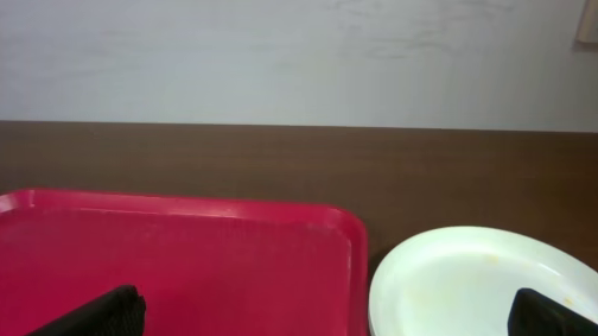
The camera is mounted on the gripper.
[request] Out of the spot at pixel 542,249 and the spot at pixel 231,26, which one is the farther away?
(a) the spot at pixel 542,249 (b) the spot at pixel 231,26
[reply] (b) the spot at pixel 231,26
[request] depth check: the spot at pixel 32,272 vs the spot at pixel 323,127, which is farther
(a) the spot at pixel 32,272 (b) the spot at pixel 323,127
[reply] (b) the spot at pixel 323,127
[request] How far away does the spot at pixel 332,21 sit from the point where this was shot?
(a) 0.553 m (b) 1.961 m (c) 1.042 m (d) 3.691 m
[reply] (a) 0.553 m
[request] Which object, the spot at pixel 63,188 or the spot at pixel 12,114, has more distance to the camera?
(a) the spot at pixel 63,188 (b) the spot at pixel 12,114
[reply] (b) the spot at pixel 12,114
